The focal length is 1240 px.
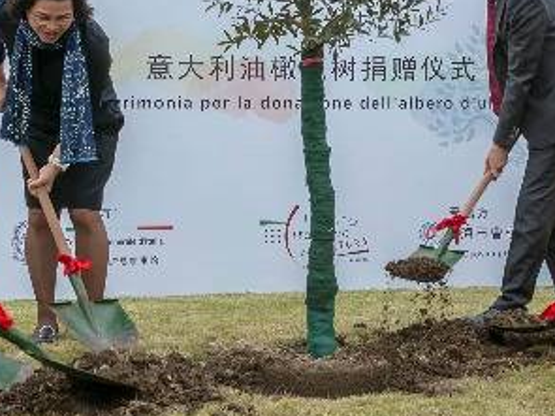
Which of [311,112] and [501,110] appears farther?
[501,110]

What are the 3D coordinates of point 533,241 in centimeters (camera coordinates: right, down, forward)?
(116, 15, 568)

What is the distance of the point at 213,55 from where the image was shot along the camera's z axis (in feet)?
22.5

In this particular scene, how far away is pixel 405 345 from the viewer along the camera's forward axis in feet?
17.5

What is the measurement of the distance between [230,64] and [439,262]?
1.74 meters

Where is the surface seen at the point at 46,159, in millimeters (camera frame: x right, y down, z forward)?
(-1104, -235, 5943)

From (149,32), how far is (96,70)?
1.13m

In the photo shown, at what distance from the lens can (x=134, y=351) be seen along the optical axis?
5.11 m

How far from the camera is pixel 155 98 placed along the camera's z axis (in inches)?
270

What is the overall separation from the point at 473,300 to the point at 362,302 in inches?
30.0

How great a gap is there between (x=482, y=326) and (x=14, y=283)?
270 cm

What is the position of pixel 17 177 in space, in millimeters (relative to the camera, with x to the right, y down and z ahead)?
(-1385, -163, 6657)

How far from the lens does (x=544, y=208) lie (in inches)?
225

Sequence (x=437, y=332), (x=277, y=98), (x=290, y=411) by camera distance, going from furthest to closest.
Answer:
(x=277, y=98), (x=437, y=332), (x=290, y=411)

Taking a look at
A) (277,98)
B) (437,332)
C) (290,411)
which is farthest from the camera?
(277,98)

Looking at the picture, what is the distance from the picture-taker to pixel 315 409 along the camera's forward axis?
4.36 meters

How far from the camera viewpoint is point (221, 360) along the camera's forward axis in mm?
5092

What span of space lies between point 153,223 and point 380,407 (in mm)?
2838

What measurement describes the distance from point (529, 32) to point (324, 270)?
1651 mm

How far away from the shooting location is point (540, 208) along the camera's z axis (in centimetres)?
572

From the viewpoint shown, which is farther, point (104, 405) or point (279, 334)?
point (279, 334)

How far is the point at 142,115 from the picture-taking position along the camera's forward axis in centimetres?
686

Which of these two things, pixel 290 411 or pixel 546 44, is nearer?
pixel 290 411
